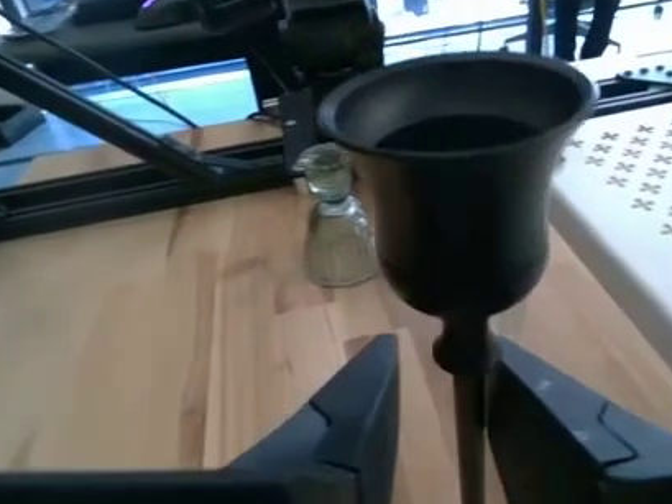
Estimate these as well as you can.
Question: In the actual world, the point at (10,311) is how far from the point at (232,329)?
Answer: 18.9 centimeters

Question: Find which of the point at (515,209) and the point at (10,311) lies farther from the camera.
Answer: the point at (10,311)

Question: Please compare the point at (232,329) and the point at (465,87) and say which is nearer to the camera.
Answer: the point at (465,87)

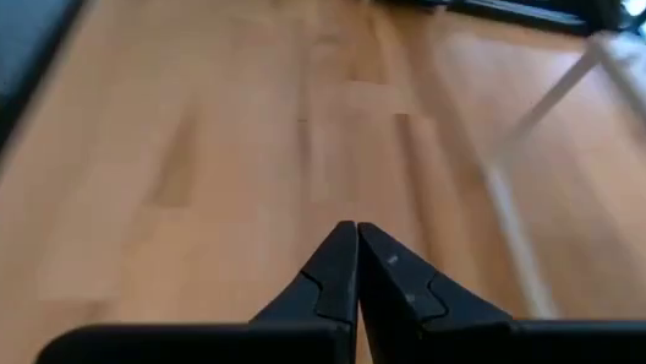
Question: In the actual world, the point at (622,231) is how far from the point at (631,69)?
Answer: 19.9 centimeters

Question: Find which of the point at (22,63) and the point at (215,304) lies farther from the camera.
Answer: the point at (22,63)

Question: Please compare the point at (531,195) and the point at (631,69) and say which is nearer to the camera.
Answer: the point at (631,69)

